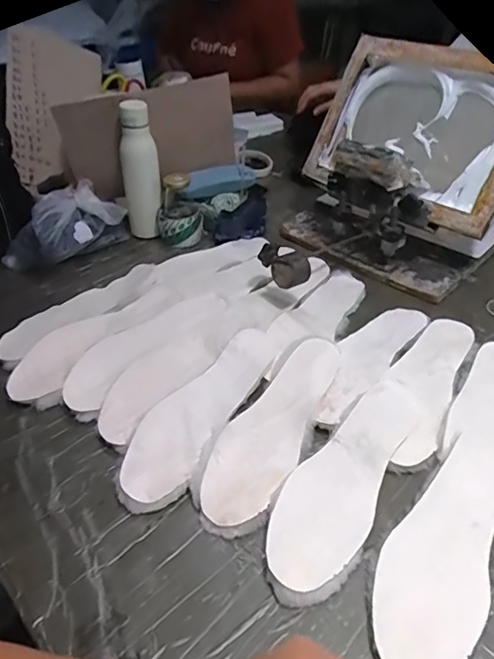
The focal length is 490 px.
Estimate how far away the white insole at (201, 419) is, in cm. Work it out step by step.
Edges: (252, 330), (129, 510)
Physical size ≈ 26.6 cm
Apparent size = √((252 - 129)² + (510 - 330)²) = 218 px
Depth = focal length × physical size / apparent size = 490 × 26.6 / 218 = 59.8 cm
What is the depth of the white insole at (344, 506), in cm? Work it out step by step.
Edges: (381, 382), (286, 605)
Physical size ≈ 25.4 cm
Apparent size = √((381 - 286)² + (605 - 382)²) = 242 px
Depth = focal length × physical size / apparent size = 490 × 25.4 / 242 = 51.4 cm
